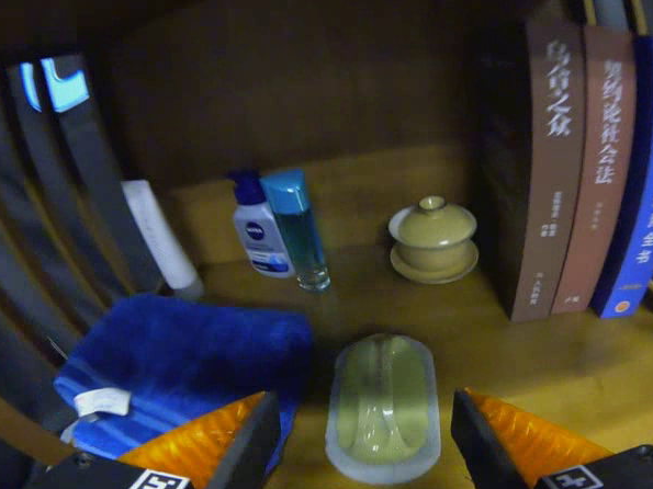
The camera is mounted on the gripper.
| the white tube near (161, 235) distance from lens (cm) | 34 |
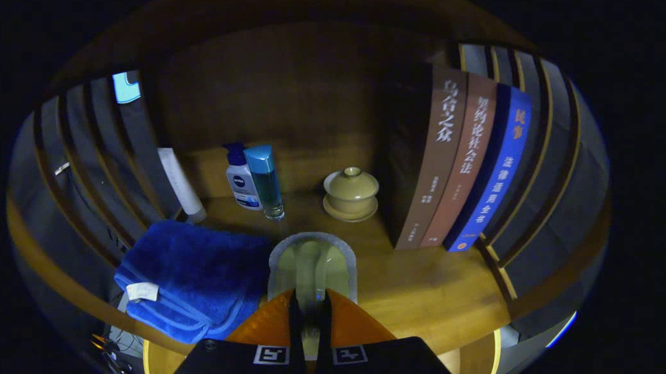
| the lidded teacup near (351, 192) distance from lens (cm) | 28 |
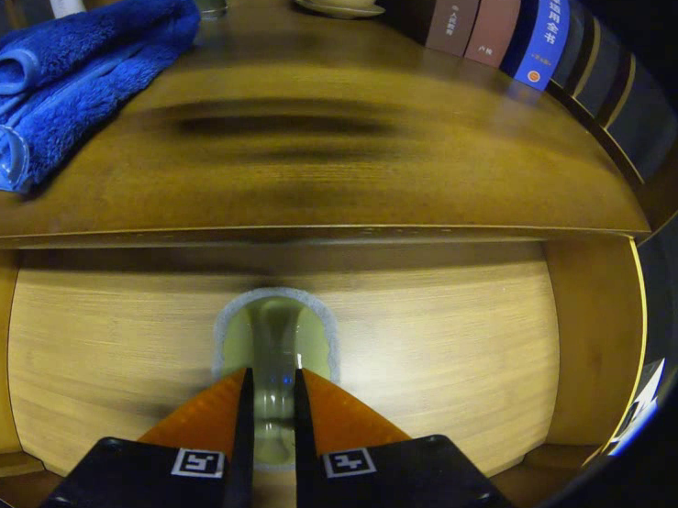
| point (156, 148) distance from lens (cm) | 8 |
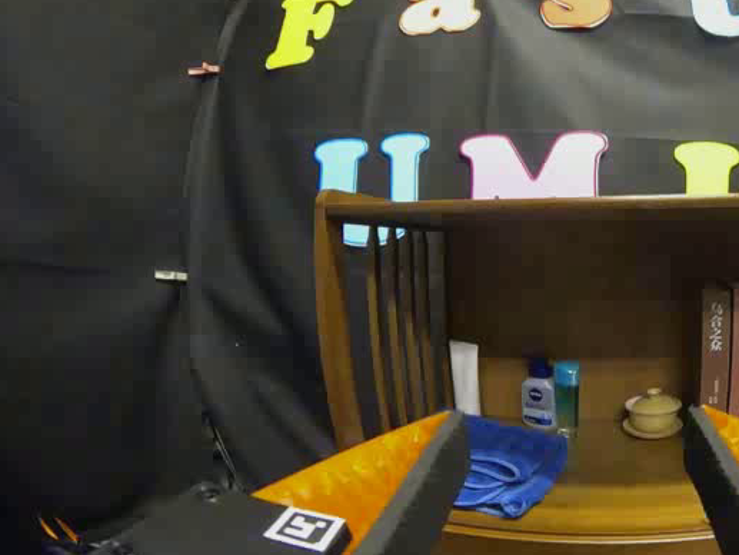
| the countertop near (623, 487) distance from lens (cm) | 43 |
